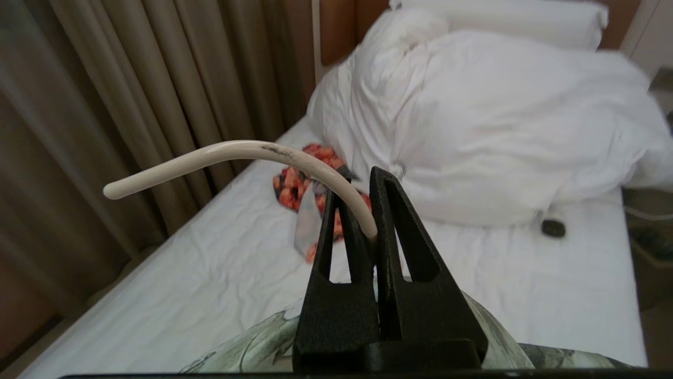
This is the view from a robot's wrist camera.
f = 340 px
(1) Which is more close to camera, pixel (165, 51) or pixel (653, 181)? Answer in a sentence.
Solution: Of pixel (165, 51) and pixel (653, 181), nearest the camera position is pixel (653, 181).
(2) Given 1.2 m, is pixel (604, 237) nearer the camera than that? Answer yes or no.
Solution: yes
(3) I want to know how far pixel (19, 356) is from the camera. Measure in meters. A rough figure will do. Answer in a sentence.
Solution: The photo places pixel (19, 356) at a depth of 1.39 m.
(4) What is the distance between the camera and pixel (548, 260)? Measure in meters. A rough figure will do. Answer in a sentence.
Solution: The z-distance from the camera to pixel (548, 260) is 0.87 m.
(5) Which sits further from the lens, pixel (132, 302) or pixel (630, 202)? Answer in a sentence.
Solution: Of pixel (630, 202) and pixel (132, 302), the more remote from the camera is pixel (630, 202).
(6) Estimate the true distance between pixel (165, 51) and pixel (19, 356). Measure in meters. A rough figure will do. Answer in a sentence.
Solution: The direct distance between pixel (165, 51) and pixel (19, 356) works out to 1.43 m.
